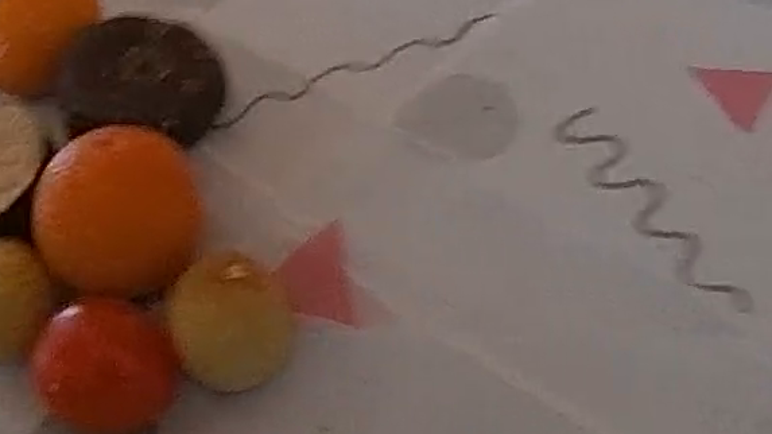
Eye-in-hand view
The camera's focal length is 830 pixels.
What's the small yellow-brown round fruit seen at (232, 325)'s width?
A. 25 mm
B. 13 mm
A
How far is the small yellow-brown round fruit seen at (232, 325) from where the picture was taken?
A. 349 mm
B. 159 mm
B
what depth is the patterned cloth seen at (703, 112) at
A. 110 mm
B. 212 mm
C. 407 mm
D. 783 mm
B
